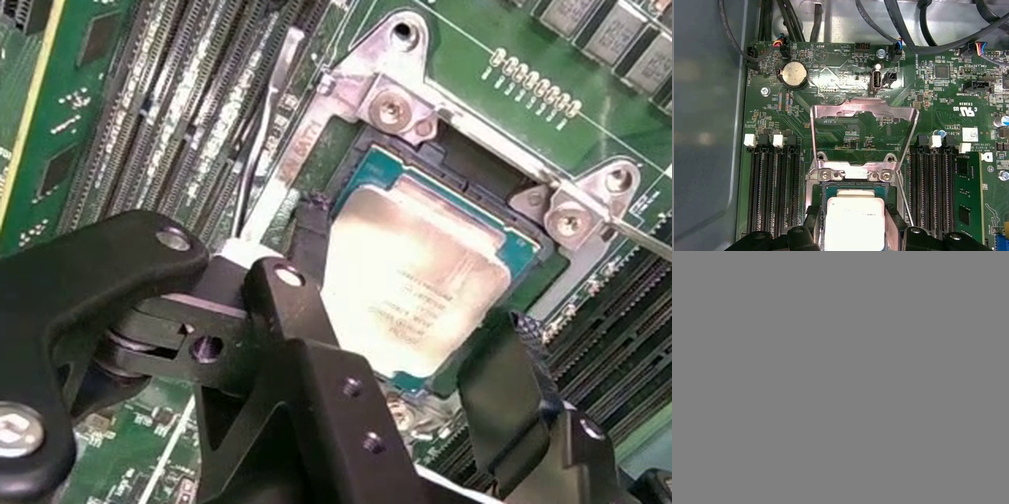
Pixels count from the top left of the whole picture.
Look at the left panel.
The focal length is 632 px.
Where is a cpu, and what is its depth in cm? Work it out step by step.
Pixel: (425, 275)
Edges: (331, 226), (480, 319)
Apparent size = √((480 - 331)² + (319 - 226)²) = 176 px
Actual size ≈ 4.2 cm
Depth = focal length × actual size / apparent size = 632 × 4.2 / 176 = 15.1 cm
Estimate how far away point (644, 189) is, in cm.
13.9
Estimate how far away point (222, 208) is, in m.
0.147
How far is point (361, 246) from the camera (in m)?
0.143
